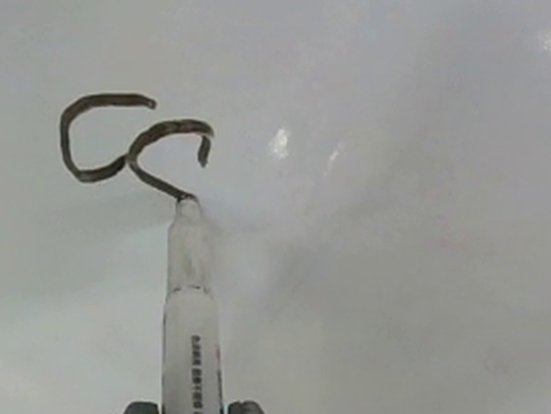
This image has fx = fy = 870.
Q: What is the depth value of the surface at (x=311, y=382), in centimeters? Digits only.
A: 20.4
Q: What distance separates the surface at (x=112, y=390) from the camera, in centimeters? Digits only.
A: 21.4
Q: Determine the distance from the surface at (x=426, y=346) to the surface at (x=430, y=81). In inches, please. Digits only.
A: 2.5
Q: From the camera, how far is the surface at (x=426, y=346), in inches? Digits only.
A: 7.6
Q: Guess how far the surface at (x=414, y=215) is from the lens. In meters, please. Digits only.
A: 0.175
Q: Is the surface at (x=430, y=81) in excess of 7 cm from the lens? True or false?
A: true
